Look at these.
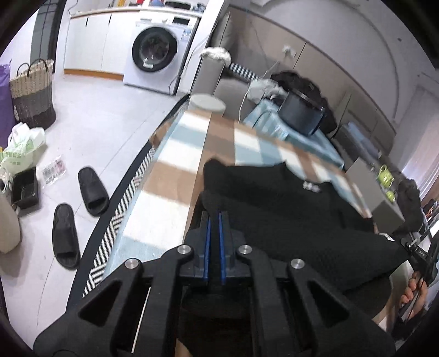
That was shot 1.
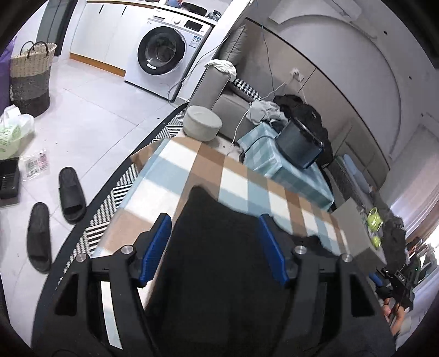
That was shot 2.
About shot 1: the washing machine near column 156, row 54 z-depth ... 1.6 meters
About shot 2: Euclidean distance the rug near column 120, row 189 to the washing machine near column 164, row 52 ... 1.7 meters
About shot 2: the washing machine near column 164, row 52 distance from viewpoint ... 1.6 meters
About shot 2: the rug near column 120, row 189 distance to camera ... 0.8 meters
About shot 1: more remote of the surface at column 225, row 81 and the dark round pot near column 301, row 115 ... The surface at column 225, row 81
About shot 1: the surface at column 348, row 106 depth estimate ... 1.8 meters
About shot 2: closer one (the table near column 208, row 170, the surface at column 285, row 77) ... The table near column 208, row 170
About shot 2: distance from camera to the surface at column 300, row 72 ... 1.7 meters
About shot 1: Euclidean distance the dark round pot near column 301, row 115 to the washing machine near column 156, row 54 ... 1.8 meters
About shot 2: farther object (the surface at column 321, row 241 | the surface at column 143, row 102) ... The surface at column 143, row 102
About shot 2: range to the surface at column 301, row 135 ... 0.9 meters
